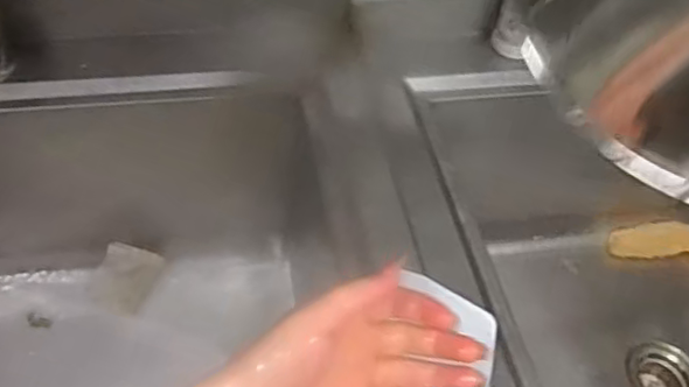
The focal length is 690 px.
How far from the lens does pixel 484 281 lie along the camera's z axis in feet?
2.437

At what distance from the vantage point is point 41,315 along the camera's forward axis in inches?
40.68

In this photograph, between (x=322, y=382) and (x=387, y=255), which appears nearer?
(x=322, y=382)

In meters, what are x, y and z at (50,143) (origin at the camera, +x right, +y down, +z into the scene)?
(-0.489, -0.082, 1.108)

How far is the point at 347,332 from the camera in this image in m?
0.407

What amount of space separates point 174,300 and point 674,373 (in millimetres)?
795

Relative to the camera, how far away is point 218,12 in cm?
98.8

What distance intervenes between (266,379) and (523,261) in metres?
0.989

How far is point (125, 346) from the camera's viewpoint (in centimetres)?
103.5

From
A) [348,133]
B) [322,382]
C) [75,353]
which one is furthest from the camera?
[75,353]

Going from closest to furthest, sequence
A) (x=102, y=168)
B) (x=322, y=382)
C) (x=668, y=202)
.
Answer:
1. (x=322, y=382)
2. (x=102, y=168)
3. (x=668, y=202)

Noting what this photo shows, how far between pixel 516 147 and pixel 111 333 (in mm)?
766

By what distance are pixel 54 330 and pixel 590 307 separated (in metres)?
0.914

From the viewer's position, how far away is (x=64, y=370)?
0.995 meters

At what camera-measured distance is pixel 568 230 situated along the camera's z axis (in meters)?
1.301

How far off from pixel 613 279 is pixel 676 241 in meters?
0.123

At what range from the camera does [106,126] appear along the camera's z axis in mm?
1133

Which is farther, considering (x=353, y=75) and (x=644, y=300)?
(x=644, y=300)

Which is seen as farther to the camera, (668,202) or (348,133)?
(668,202)

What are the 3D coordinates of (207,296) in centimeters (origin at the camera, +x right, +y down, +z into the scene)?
(-22.0, 16.3, 110.1)

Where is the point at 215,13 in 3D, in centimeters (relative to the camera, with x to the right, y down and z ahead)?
(-19.1, -26.6, 98.7)

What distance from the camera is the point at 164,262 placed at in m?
1.105

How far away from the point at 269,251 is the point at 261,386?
0.770 metres
